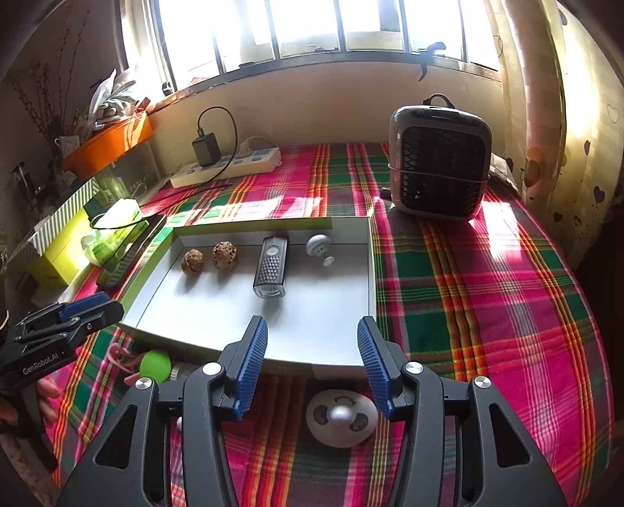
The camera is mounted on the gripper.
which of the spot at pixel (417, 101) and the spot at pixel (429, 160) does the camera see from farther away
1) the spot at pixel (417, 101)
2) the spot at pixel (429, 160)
1) the spot at pixel (417, 101)
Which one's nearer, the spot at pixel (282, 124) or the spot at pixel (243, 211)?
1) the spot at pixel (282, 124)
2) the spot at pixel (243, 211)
2) the spot at pixel (243, 211)
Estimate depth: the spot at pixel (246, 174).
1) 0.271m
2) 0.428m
2) 0.428m
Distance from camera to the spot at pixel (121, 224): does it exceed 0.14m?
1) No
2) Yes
2) Yes
